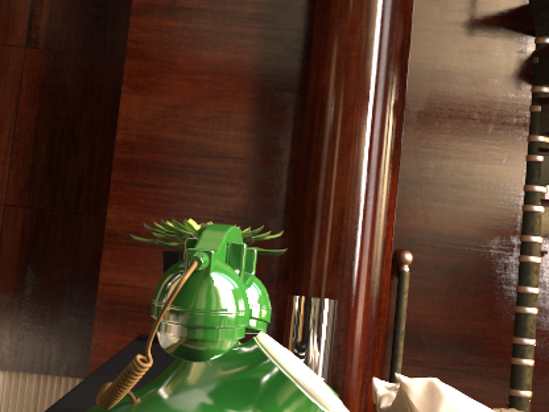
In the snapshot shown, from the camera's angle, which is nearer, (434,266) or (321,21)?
(321,21)

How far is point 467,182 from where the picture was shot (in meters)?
3.93

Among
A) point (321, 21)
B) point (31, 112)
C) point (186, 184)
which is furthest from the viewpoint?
point (31, 112)

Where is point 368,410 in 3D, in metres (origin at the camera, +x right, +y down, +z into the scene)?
(0.28, 0.60, 3.51)

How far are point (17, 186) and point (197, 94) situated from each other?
911 millimetres

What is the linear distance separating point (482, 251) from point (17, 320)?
172cm

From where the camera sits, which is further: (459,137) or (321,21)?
(459,137)

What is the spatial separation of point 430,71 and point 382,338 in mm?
949

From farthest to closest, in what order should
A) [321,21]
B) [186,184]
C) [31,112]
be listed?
[31,112] → [186,184] → [321,21]

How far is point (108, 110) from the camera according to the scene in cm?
442

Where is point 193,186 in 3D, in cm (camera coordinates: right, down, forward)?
(-27, -6, 387)

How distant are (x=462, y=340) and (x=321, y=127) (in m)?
0.88

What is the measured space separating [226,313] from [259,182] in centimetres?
329

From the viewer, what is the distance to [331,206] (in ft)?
11.5

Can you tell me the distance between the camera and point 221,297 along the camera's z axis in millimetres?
592

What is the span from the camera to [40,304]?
435cm

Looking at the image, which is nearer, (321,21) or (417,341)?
(321,21)

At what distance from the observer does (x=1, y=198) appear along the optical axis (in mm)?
4373

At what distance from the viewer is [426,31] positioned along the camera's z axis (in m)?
3.95

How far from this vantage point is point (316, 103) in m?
3.59

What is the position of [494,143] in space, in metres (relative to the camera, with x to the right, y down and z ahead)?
(0.73, -0.21, 3.94)

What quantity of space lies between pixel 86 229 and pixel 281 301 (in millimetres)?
927

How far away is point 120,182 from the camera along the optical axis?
385 centimetres
